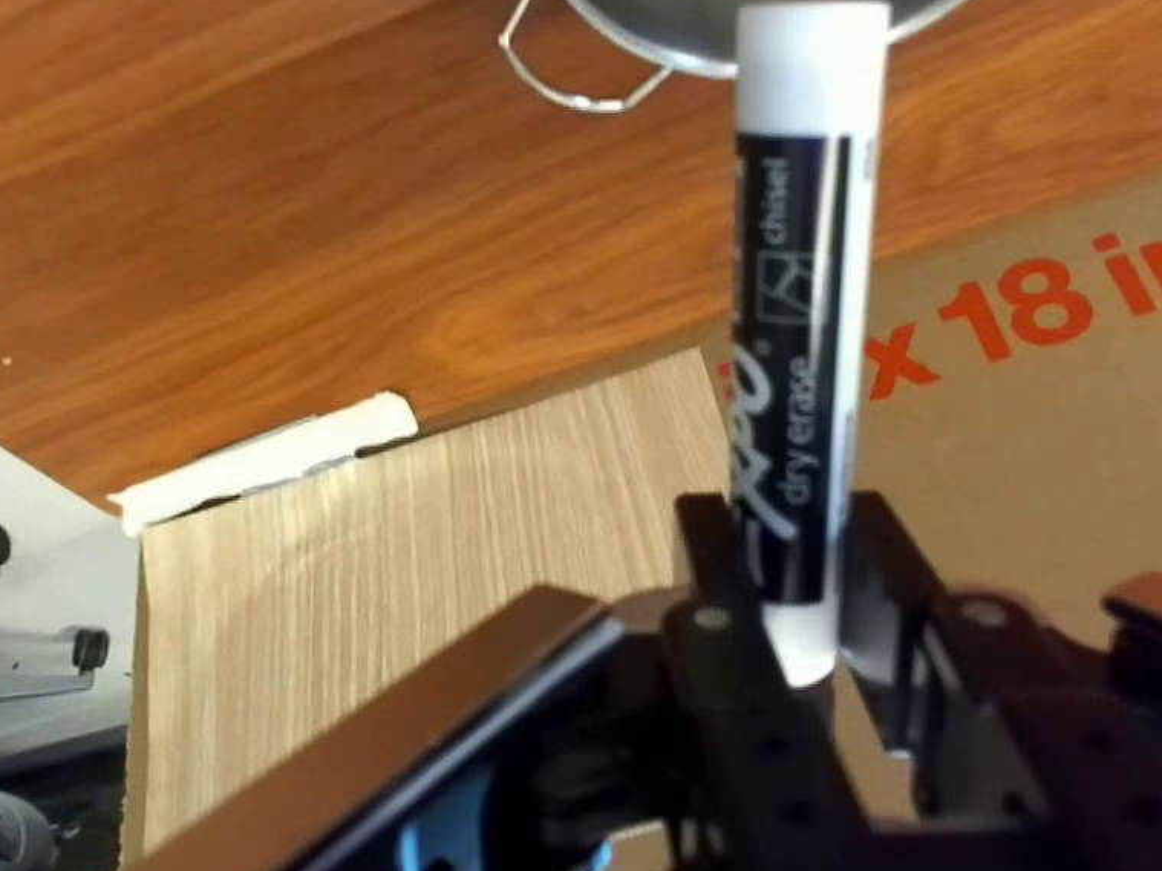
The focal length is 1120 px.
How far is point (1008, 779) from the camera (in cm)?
10.1
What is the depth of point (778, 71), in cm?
13.1
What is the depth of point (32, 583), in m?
2.014
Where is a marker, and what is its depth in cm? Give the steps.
Location: (807, 43)
Edges: (732, 336), (859, 346)
Apparent span = √((859 - 732)² + (346 - 336)²) = 127 px
Real span ≈ 1.6 cm
Distance = focal length × real span / apparent span = 1120 × 1.6 / 127 = 14.1 cm
